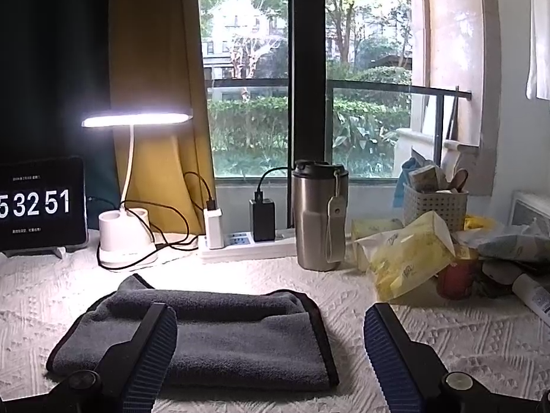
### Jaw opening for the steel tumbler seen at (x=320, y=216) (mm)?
83

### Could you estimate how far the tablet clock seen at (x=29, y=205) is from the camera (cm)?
59.4

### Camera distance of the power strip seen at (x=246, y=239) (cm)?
64.0

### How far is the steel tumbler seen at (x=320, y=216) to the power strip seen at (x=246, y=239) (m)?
0.157

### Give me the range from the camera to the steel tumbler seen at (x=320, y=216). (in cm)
54.4

